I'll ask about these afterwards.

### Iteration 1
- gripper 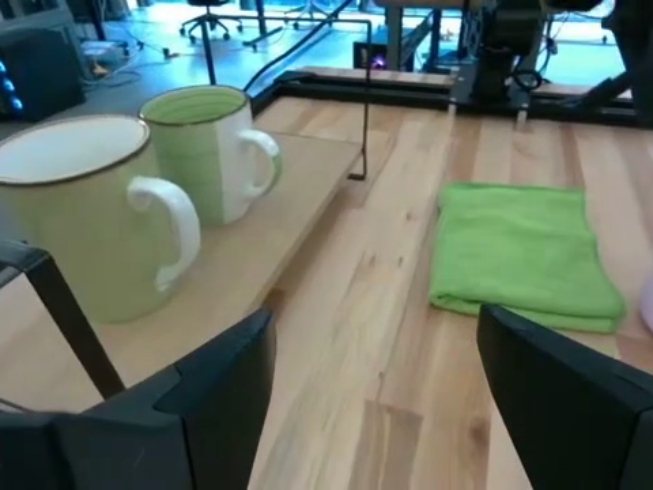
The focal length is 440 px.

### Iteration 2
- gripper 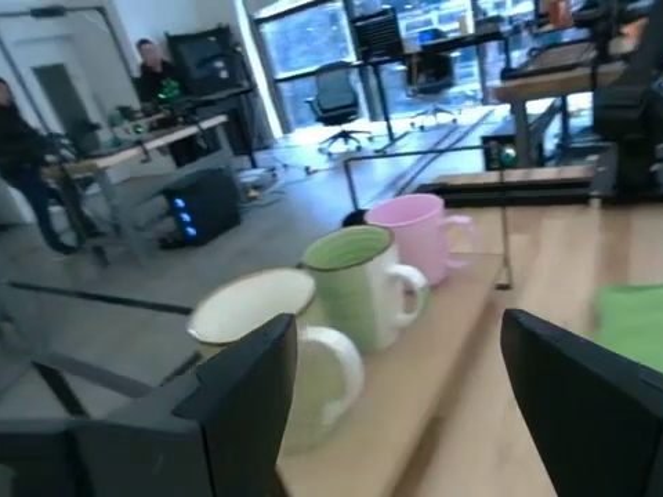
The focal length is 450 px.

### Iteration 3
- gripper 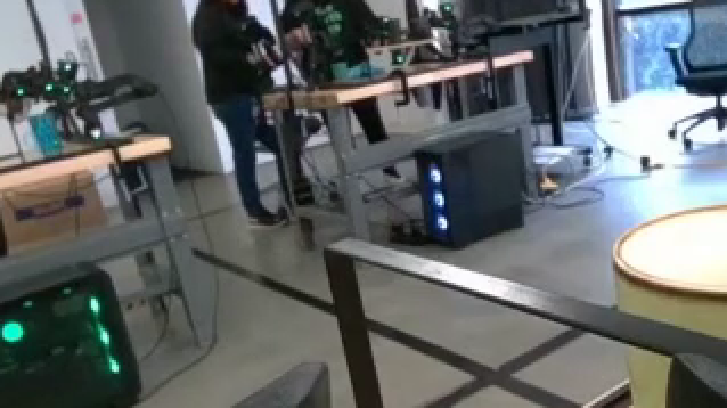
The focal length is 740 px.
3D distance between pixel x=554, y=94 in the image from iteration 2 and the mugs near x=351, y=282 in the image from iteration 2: 175.6 cm.
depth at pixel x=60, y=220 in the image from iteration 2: 386.8 cm.
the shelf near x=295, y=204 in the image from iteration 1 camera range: 43.3 cm.
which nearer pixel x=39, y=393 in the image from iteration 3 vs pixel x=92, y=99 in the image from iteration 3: Pixel x=39, y=393 in the image from iteration 3.
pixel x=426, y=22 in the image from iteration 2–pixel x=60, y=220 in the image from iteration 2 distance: 352.9 cm.
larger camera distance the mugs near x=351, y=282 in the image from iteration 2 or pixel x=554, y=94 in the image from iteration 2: Pixel x=554, y=94 in the image from iteration 2.
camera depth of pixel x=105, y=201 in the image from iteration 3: 306.7 cm.
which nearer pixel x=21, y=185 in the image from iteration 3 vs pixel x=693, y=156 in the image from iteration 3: Pixel x=21, y=185 in the image from iteration 3.
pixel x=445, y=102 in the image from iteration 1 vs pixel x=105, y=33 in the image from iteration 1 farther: Pixel x=105, y=33 in the image from iteration 1.
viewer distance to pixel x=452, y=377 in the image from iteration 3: 226.0 cm.
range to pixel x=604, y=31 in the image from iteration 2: 171.5 cm.
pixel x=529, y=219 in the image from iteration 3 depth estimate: 372.9 cm.
